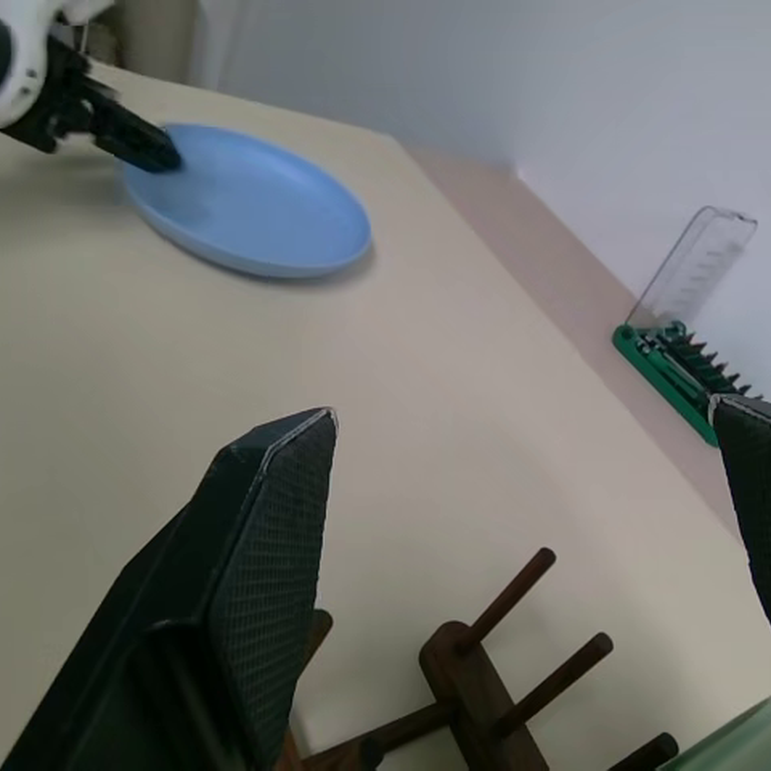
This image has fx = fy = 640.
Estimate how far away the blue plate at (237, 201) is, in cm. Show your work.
Real size ≈ 15.4 cm
Opposite edges: (167, 173), (363, 252)
Apparent size = √((363 - 167)² + (252 - 173)²) = 211 px
Depth = focal length × real size / apparent size = 640 × 15.4 / 211 = 46.7 cm
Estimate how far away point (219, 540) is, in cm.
6.4
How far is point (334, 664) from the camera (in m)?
0.27
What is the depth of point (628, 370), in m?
0.59
